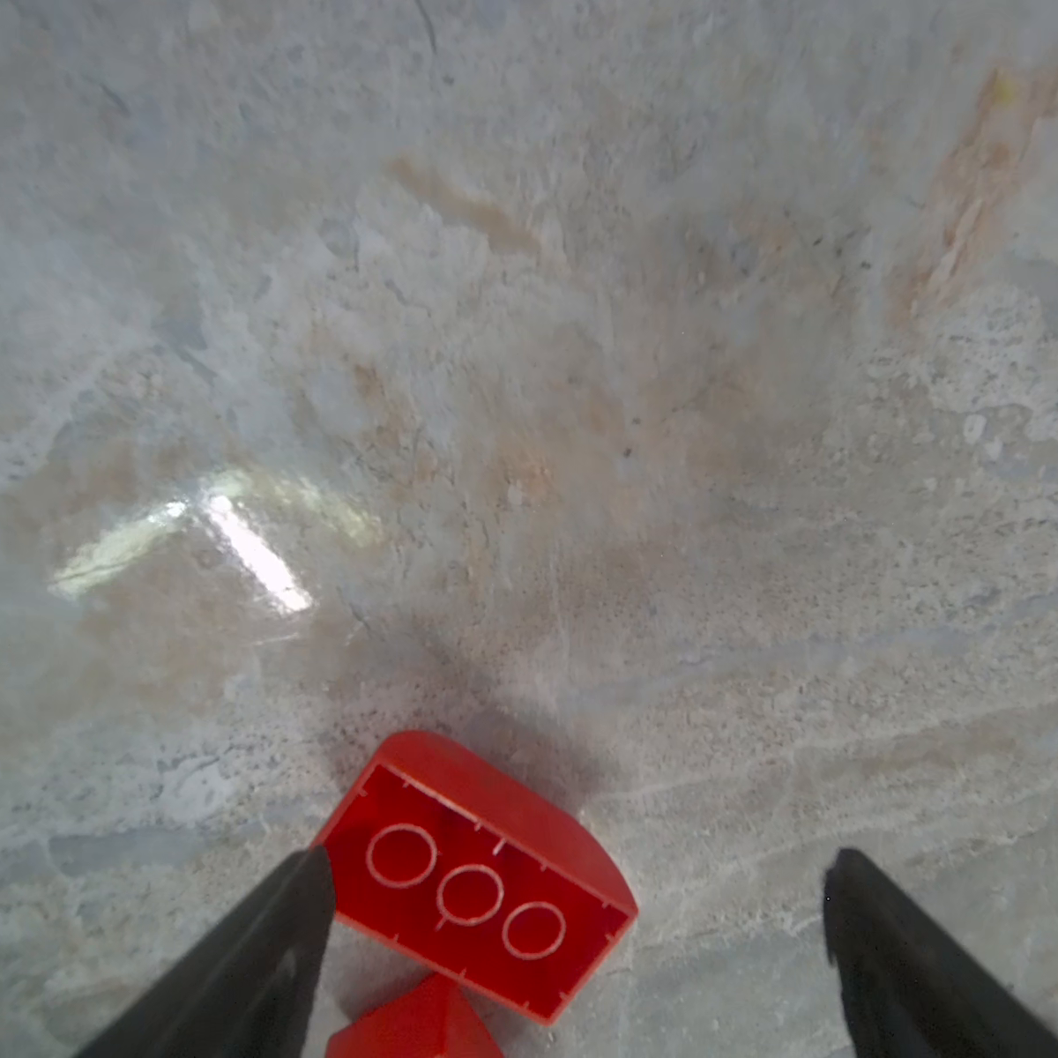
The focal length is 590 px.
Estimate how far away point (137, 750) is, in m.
0.12
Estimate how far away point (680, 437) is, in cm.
12.6
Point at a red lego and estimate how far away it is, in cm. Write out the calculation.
Pixel: (469, 872)
Edge pixels: (345, 796), (602, 960)
Size in pixels = √((602 − 345)² + (960 − 796)²) = 305 px
Physical size ≈ 6.3 cm
Distance from the camera = focal length × physical size ÷ size in pixels = 590 × 6.3 ÷ 305 = 12.2 cm
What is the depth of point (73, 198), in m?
0.10
